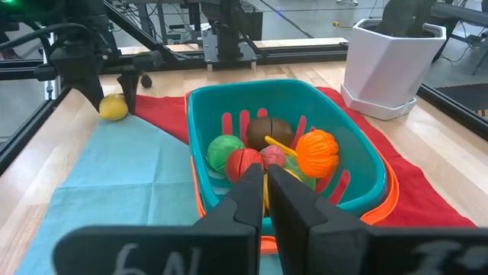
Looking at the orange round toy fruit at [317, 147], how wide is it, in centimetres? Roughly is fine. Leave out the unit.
4
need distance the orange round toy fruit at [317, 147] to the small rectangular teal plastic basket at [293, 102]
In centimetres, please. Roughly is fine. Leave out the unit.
11
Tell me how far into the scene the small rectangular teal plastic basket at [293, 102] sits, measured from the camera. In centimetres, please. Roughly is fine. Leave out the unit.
35
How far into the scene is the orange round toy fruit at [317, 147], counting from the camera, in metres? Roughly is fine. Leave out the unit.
0.26
